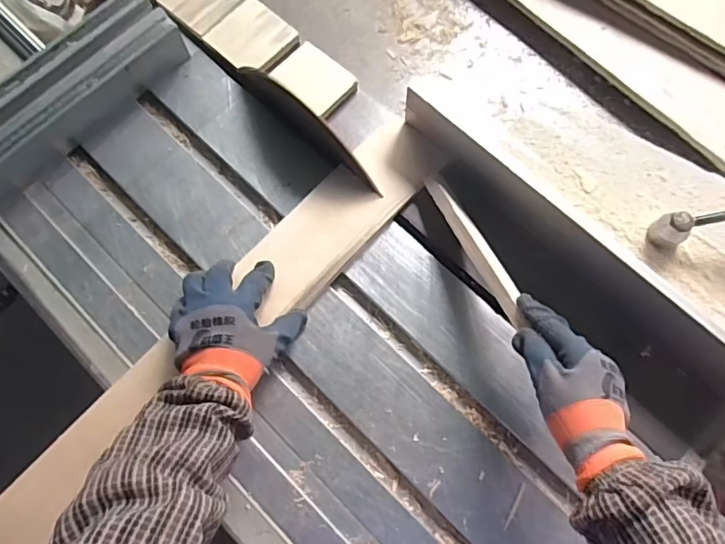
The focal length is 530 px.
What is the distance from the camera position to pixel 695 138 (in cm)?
60.0

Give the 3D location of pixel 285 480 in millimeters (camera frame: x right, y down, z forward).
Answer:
(-77, 209, 529)

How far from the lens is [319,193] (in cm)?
61.0

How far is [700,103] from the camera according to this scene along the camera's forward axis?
24.08 inches

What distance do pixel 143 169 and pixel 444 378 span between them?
1.416 feet

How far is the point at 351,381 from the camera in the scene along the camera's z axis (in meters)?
0.56

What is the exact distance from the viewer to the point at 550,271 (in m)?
0.62

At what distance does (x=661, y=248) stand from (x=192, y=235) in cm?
50.9

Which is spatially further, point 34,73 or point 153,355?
point 34,73

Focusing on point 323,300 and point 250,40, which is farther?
point 250,40

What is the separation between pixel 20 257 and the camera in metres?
0.61

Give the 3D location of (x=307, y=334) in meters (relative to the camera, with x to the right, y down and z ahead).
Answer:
(-0.060, 0.068, 0.574)

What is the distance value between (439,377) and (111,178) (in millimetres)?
457

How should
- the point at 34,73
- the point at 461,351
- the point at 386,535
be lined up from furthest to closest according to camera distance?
the point at 34,73
the point at 461,351
the point at 386,535

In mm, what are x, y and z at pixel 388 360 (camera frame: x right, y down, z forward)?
(27, 95, 564)

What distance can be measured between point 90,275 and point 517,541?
0.54m

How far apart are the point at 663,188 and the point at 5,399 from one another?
1394 millimetres

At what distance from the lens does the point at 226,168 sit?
0.66 m

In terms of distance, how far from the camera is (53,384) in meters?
1.33

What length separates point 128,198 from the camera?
2.101ft

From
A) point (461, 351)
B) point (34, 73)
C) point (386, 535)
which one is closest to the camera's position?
point (386, 535)

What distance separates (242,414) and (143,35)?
479mm

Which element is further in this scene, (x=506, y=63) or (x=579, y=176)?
(x=506, y=63)
